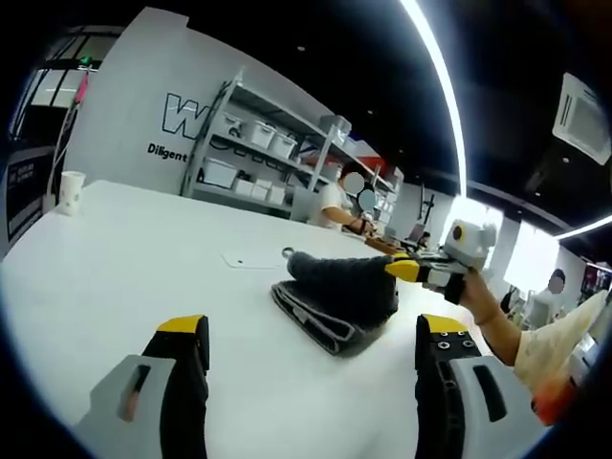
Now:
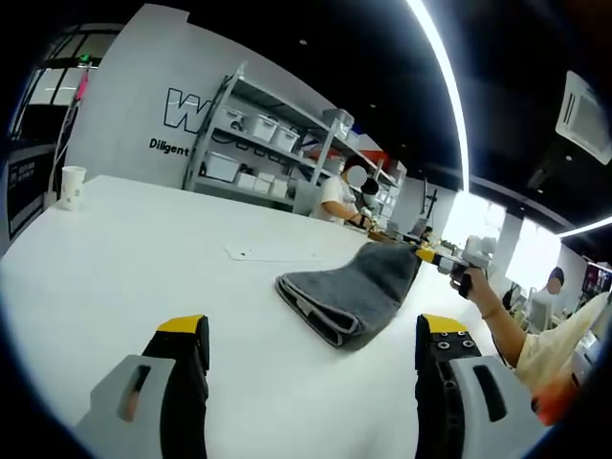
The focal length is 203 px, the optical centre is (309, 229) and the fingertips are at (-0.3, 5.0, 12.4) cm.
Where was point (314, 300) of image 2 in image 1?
[309, 308]
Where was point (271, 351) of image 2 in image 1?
[267, 357]
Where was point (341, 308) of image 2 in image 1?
[337, 316]
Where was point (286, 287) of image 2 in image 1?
[282, 295]
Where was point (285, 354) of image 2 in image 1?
[282, 360]
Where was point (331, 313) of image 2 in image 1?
[327, 321]
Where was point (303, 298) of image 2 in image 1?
[299, 307]
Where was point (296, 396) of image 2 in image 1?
[294, 401]
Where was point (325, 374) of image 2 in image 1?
[323, 380]
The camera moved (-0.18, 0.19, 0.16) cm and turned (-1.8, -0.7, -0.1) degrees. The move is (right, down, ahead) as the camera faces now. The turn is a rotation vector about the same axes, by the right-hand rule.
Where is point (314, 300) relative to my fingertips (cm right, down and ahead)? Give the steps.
In image 1: (309, 308)
Lens distortion: small
Without the rotation = (309, 308) rotated by (1.8, 0.7, 0.1) degrees = (311, 301)
Parallax in x = 311 - 314 = -3 px, too small to triangulate
Estimated depth ≈ 26.4 cm
Right of the camera ≈ 0.6 cm
Down from the camera ≈ 9.7 cm
From the fingertips = (right, down, depth) - fingertips = (0.6, 9.7, 26.4) - (-0.3, 5.0, 12.4) = (0.9, 4.7, 14.0) cm
Is that point where the fingertips would close? no
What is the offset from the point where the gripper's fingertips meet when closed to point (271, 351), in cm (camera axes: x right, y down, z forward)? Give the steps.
In image 1: (267, 357)
Lens distortion: too large to triangulate
Estimated depth ≈ 18.5 cm
Right of the camera ≈ -4.1 cm
Down from the camera ≈ 13.0 cm
From the fingertips = (right, down, depth) - fingertips = (-4.1, 13.0, 18.5) - (-0.3, 5.0, 12.4) = (-3.8, 8.0, 6.1) cm
Is that point where the fingertips would close? no
